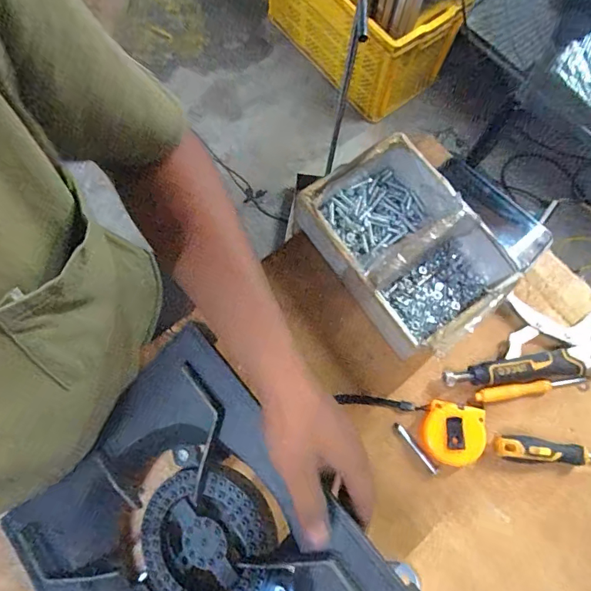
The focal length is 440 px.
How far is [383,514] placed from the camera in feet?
1.55

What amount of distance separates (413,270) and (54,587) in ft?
1.60

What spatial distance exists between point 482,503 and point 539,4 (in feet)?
4.86

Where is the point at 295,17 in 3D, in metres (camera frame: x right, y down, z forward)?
(0.001, -0.964, 1.518)

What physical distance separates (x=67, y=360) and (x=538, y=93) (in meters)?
1.59

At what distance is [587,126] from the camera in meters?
1.36

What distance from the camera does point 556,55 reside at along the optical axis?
1.31 m

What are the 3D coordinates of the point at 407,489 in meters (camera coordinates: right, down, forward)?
(0.122, 0.212, 0.479)

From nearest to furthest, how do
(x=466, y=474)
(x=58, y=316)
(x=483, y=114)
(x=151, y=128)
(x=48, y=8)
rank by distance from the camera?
1. (x=48, y=8)
2. (x=58, y=316)
3. (x=151, y=128)
4. (x=466, y=474)
5. (x=483, y=114)

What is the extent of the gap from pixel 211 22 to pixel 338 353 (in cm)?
158.2

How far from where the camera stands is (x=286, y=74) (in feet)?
5.29

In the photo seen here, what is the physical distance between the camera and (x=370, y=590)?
1.064 feet

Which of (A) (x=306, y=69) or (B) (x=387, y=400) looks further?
(A) (x=306, y=69)

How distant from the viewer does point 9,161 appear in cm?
20.7

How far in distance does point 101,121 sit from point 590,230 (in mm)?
1628

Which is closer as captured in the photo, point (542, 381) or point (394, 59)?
point (542, 381)

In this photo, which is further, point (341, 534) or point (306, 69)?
point (306, 69)

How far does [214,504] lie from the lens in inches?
16.22

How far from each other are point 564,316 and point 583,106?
1.17m

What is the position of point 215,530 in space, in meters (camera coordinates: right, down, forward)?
(-0.076, 0.221, 0.412)

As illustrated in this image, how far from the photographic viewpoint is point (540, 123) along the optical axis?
143.7 centimetres

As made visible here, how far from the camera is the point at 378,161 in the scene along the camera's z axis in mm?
529

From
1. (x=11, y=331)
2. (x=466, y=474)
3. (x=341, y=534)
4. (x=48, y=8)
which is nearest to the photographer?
(x=48, y=8)
